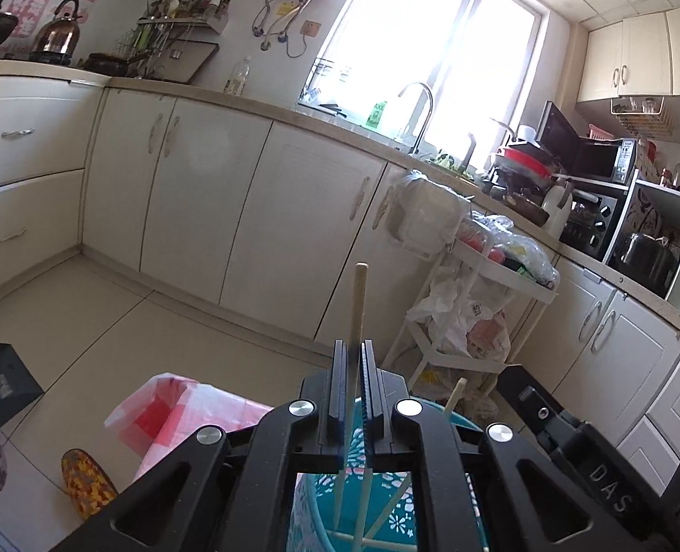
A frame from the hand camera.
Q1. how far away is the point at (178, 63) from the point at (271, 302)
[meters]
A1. roughly 1.237 m

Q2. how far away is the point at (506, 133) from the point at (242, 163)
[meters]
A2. roughly 1.290 m

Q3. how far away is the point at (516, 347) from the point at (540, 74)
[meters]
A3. roughly 1.506 m

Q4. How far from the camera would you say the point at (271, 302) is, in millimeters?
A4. About 1012 mm from the camera.

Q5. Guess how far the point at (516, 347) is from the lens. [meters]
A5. 0.851 m or so.

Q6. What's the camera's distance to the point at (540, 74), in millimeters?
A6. Depth: 1100 mm.

